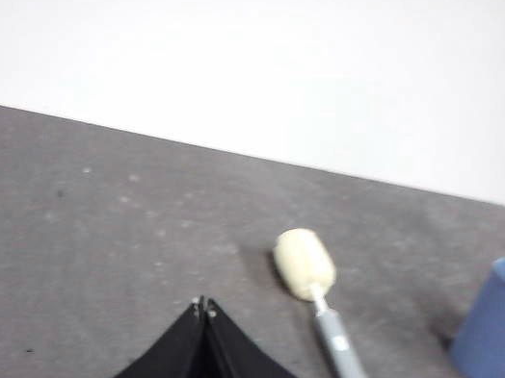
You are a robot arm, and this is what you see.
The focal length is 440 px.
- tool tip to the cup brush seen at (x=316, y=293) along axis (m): 0.280
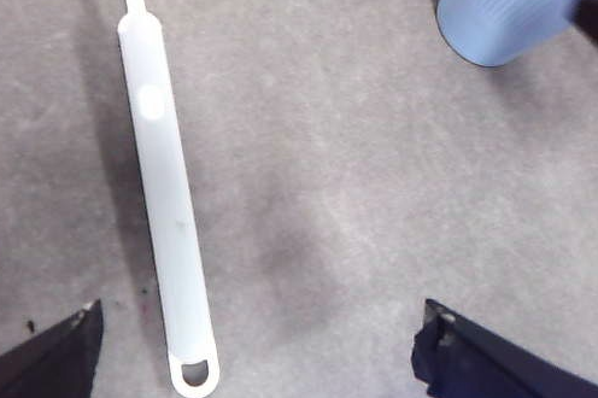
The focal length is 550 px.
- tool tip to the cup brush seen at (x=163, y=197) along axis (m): 0.106
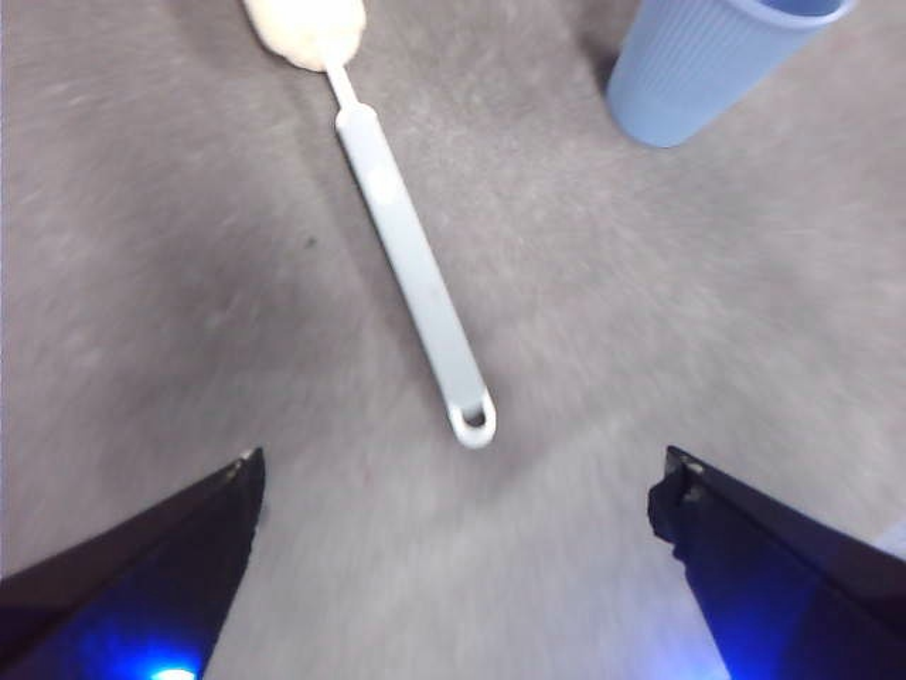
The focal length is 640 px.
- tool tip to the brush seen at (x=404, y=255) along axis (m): 0.174
